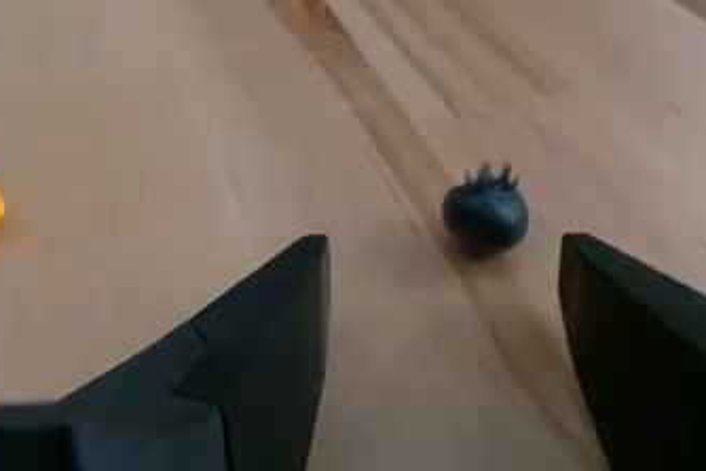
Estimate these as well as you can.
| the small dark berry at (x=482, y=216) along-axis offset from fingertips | 7 mm |
